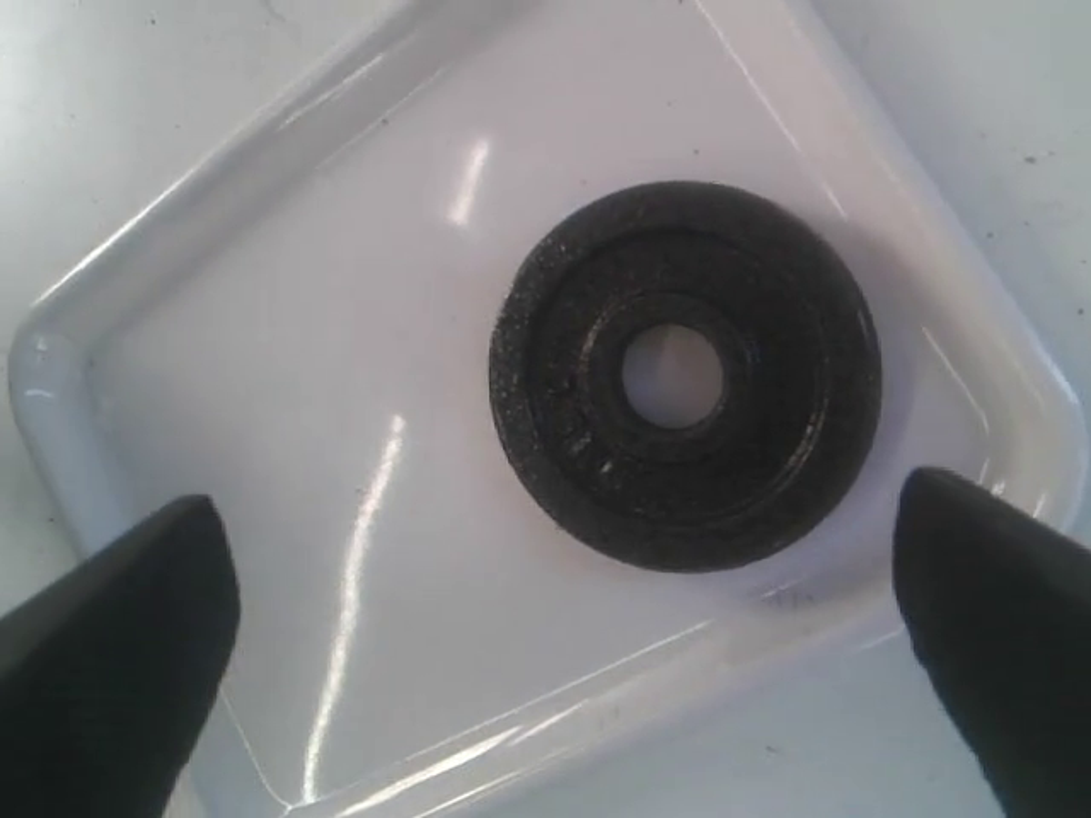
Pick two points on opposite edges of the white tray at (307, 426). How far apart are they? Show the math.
True size: about 21.2 cm
Edge pixels: (358, 42), (697, 715)
Size in the image = sqrt((697 - 358)^2 + (715 - 42)^2) = 754 px
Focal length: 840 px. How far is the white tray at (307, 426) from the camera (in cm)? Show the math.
Depth = focal length * true size / size in the image = 840 * 21.2 / 754 = 23.6 cm
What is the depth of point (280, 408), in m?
0.255
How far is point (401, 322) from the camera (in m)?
0.244
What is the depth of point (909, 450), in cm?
20.0
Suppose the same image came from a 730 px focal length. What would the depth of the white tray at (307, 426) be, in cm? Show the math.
Depth = focal length * true size / size in the image = 730 * 21.2 / 754 = 20.5 cm
